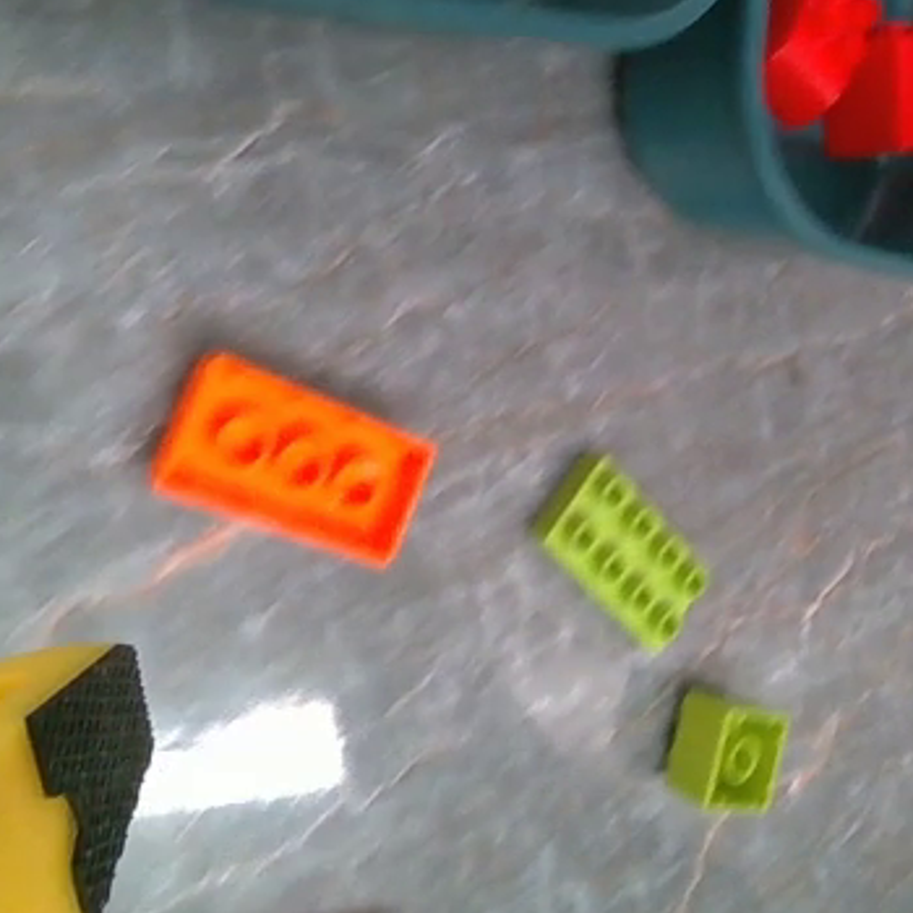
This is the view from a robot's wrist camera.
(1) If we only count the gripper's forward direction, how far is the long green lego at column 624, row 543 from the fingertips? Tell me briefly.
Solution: 181 millimetres more.
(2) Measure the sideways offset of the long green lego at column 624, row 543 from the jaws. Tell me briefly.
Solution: Maybe 23 millimetres right.
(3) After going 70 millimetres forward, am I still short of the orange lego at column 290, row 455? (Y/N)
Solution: Y.
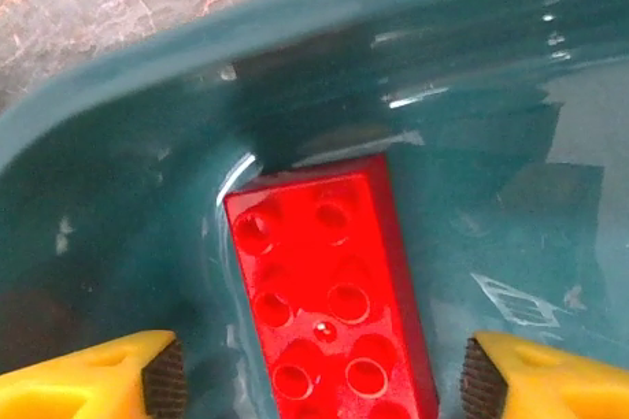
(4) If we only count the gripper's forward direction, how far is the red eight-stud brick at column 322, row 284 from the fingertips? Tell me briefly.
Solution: 16 millimetres more.
